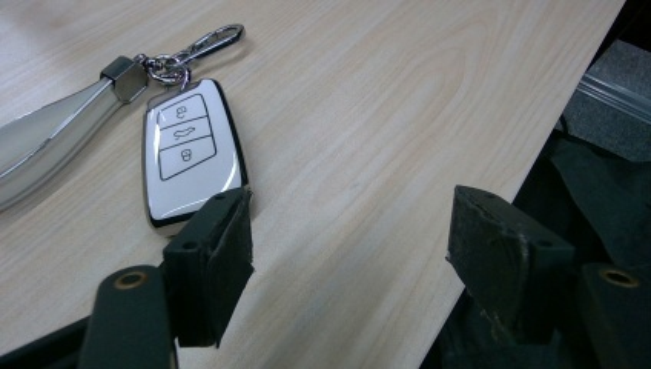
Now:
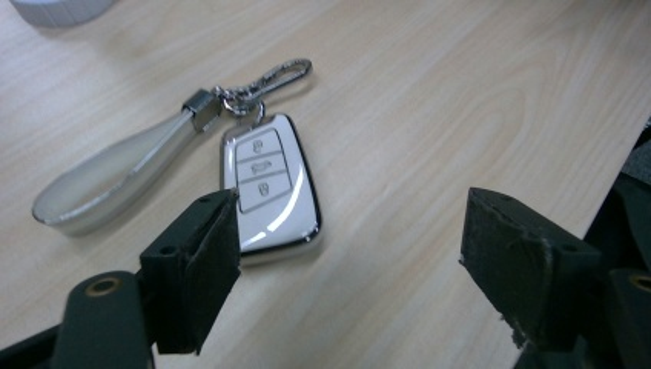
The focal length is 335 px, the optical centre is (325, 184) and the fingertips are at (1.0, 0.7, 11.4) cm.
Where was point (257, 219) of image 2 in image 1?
[178, 185]
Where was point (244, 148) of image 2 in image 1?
[167, 114]
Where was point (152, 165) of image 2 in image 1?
[69, 136]
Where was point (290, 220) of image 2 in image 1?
[214, 186]
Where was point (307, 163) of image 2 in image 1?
[235, 128]
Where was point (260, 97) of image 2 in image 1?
[188, 63]
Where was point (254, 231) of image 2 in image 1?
[175, 197]
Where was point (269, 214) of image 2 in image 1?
[191, 180]
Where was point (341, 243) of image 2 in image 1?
[275, 206]
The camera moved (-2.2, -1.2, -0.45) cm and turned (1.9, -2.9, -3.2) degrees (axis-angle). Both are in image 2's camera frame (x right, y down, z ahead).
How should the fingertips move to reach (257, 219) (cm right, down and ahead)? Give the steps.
Match in image 1: (178, 185)
Lens distortion: small
With the camera's turn undone = (178, 185) rotated by (-1.9, 2.9, 3.2) degrees = (198, 188)
Shift in x = 198 - 257 = -59 px
Pixels from centre = 198 - 325 = -127 px
Depth = (focal length * move right - pixels from centre * move ahead) / shift = (335 * (-2.2) - (-127) * (-0.45)) / (-59) = (-737 - 57.15) / (-59) = -794.15 / (-59) = 13.5 cm
Right of the camera = (x - centre x) * depth / focal length = (257 - 325) * 13.5 / 335 = -2.7 cm
Down from the camera = (y - centre y) * depth / focal length = (219 - 184) * 13.5 / 335 = 1.4 cm
Offset = (right, down, depth) - fingertips = (-2.7, 1.4, 13.5) - (1.0, 0.7, 11.4) = (-3.7, 0.7, 2.1) cm
Between the fingers? no
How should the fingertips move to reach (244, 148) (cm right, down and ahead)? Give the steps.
Match in image 1: (167, 114)
Lens distortion: small
With the camera's turn undone = (167, 114) rotated by (-1.9, 2.9, 3.2) degrees = (192, 119)
Shift in x = 192 - 244 = -52 px
Pixels from centre = 192 - 325 = -133 px
Depth = (focal length * move right - pixels from centre * move ahead) / shift = (335 * (-2.2) - (-133) * (-0.45)) / (-52) = (-737 - 59.85) / (-52) = -796.85 / (-52) = 15.3 cm
Right of the camera = (x - centre x) * depth / focal length = (244 - 325) * 15.3 / 335 = -3.7 cm
Down from the camera = (y - centre y) * depth / focal length = (148 - 184) * 15.3 / 335 = -1.6 cm
Offset = (right, down, depth) - fingertips = (-3.7, -1.6, 15.3) - (1.0, 0.7, 11.4) = (-4.7, -2.3, 3.9) cm
Between the fingers? no
